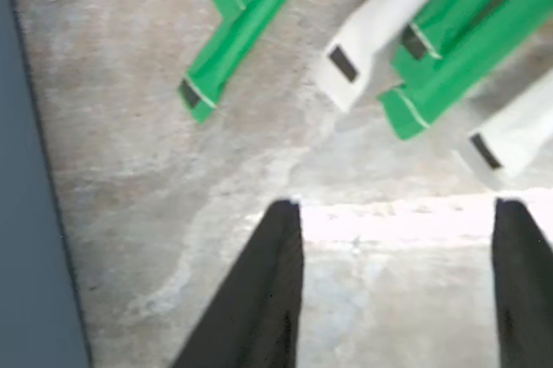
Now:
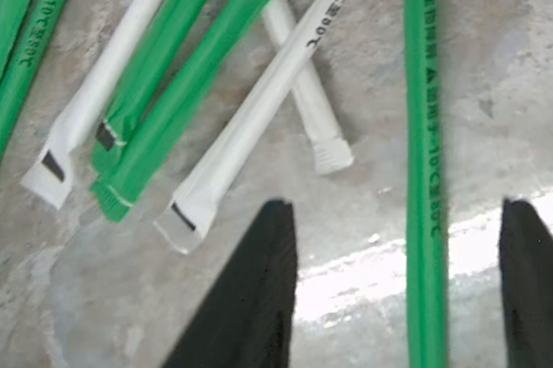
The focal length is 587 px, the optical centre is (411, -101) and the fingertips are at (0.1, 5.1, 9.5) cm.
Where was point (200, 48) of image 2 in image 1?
out of view
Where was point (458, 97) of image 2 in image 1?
out of view
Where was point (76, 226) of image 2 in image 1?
[329, 131]
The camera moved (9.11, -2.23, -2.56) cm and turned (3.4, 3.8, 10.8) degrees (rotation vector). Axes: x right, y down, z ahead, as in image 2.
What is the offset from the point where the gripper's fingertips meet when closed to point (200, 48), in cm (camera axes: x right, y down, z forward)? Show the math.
In image 1: out of view, so can't triangulate
Depth by eye ~ 17.2 cm
Right of the camera ~ -6.2 cm
Down from the camera ~ 4.1 cm
From the fingertips = (right, down, depth) - fingertips = (-6.2, 4.1, 17.2) - (0.1, 5.1, 9.5) = (-6.3, -1.0, 7.7) cm
Between the fingers? no
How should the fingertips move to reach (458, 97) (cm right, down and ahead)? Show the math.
In image 1: out of view, so can't triangulate
Depth by eye ~ 16.8 cm
Right of the camera ~ 1.3 cm
Down from the camera ~ 5.3 cm
From the fingertips = (right, down, depth) - fingertips = (1.3, 5.3, 16.8) - (0.1, 5.1, 9.5) = (1.2, 0.2, 7.3) cm
Between the fingers? no
